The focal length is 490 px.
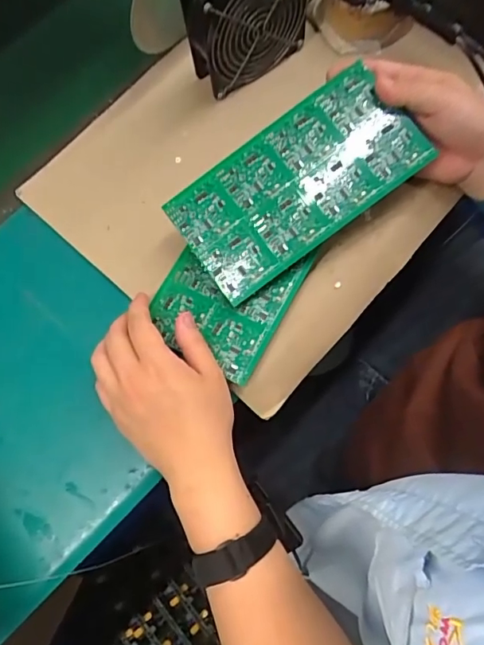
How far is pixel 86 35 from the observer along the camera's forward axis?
0.553 m

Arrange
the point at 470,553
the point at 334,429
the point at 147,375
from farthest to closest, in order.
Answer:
the point at 334,429, the point at 147,375, the point at 470,553

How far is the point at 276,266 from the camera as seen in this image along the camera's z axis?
0.434 metres

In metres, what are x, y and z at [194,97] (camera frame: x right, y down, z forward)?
(-0.051, -0.243, 0.534)

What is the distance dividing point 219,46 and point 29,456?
41.5 cm

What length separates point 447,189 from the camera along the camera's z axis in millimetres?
485

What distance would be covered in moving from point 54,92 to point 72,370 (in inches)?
16.16

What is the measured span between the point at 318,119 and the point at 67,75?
0.365 m

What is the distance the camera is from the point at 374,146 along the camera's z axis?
43.0cm

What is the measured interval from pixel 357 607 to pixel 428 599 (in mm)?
373

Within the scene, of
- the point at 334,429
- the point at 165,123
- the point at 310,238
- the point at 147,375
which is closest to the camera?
the point at 147,375

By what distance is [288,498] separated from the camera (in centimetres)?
56.2

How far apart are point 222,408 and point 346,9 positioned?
41.2 centimetres

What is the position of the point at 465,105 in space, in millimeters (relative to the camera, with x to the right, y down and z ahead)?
(189, -184, 418)

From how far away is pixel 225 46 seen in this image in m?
0.464

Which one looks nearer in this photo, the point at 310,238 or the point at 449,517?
the point at 449,517

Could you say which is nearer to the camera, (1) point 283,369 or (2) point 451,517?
(2) point 451,517

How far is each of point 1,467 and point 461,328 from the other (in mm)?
447

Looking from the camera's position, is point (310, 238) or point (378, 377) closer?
point (310, 238)

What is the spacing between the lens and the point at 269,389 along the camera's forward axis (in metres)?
0.449

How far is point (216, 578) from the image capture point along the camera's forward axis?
367mm

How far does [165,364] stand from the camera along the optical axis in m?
0.386

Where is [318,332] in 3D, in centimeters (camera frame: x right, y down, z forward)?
(7.1, 0.9, 46.0)
